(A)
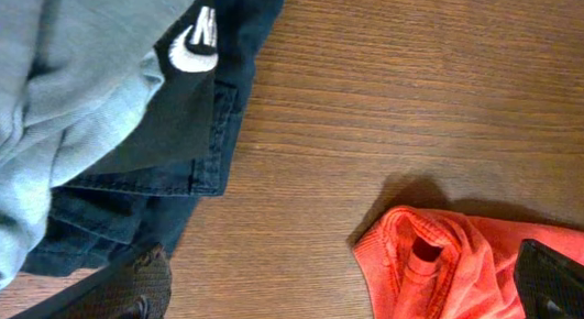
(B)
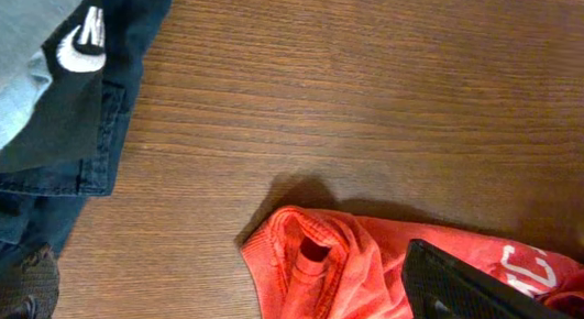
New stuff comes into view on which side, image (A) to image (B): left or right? right
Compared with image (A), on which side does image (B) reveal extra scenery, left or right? right
